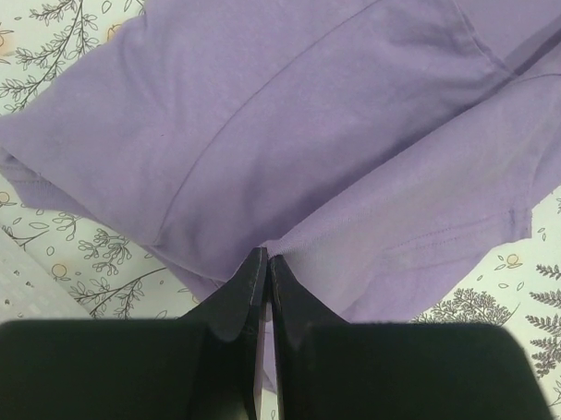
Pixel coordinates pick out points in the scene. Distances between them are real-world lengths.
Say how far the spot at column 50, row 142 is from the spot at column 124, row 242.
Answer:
Straight line: 7.1 cm.
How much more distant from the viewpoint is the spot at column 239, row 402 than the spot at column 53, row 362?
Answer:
The spot at column 239, row 402 is 3.0 cm farther back.
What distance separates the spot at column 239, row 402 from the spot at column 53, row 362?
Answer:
Straight line: 3.8 cm.
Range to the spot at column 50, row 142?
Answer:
Roughly 18.9 cm from the viewpoint.
